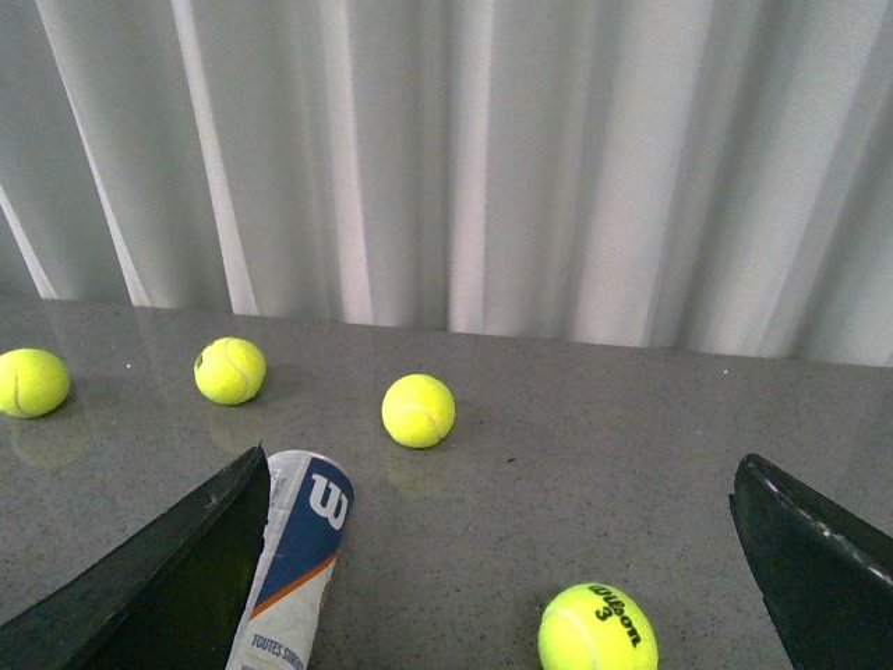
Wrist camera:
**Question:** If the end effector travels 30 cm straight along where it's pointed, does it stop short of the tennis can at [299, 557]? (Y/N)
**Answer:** N.

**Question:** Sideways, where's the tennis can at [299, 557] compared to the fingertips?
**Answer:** Left by 9.9 cm.

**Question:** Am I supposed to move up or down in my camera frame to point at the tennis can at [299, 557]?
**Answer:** Down.

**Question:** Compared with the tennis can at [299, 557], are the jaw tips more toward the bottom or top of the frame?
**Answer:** Top.

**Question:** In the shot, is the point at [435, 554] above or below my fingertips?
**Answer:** Below.

